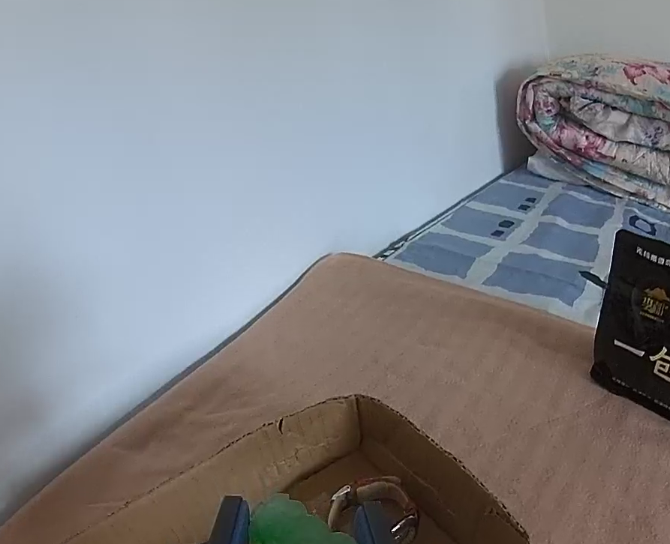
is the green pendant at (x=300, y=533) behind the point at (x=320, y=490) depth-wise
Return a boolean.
false
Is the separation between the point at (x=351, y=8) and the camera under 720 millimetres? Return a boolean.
true
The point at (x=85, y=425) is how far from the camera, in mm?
377 millimetres
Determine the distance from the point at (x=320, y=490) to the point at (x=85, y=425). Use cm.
24.3 centimetres
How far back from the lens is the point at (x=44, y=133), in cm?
31.0 centimetres
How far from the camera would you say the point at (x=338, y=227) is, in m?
0.625 metres
